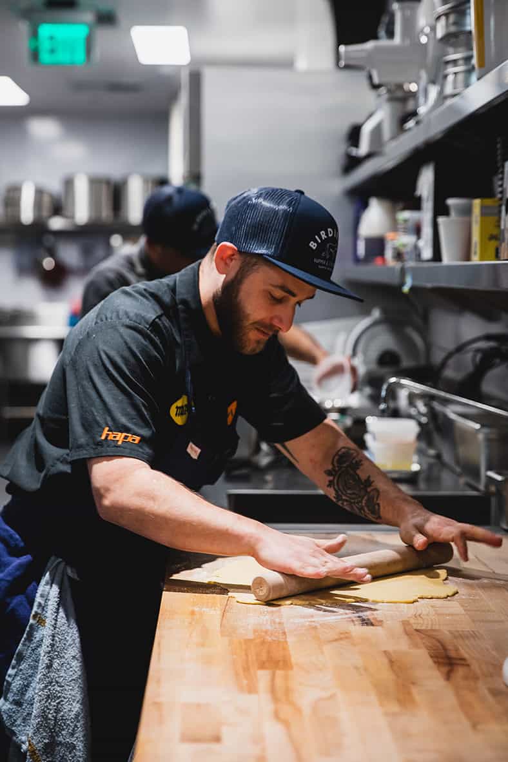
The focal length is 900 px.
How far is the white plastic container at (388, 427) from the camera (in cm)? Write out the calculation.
Endpoints: (366, 428), (418, 431)
Real span ~ 14.6 cm
Apparent span = sqrt((418 - 366)**2 + (431 - 428)**2) = 52 px
Distance = focal length * real span / apparent span = 900 * 14.6 / 52 = 252.7 cm
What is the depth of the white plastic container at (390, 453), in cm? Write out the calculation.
Endpoints: (366, 452), (415, 452)
Real span ~ 13.7 cm
Apparent span = 415 - 366 = 49 px
Distance = focal length * real span / apparent span = 900 * 13.7 / 49 = 251.6 cm
